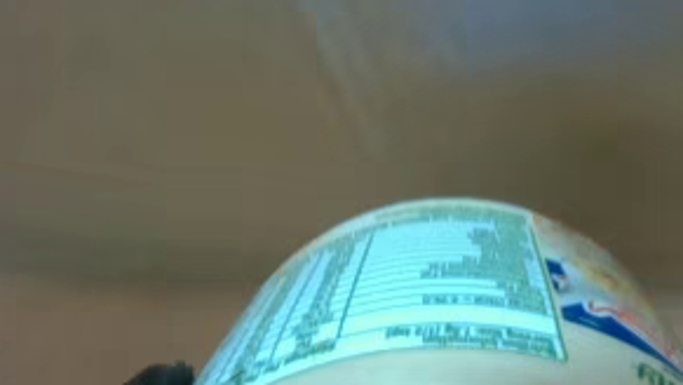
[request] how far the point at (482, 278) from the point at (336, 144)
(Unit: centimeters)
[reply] 20.6 cm
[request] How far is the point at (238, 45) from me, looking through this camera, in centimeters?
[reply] 25.2 cm
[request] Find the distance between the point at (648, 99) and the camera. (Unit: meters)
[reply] 0.224 m
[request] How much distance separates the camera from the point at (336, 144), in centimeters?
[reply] 28.5 cm
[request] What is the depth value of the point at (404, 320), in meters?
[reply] 0.075 m
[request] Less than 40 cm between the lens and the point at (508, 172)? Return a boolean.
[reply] true
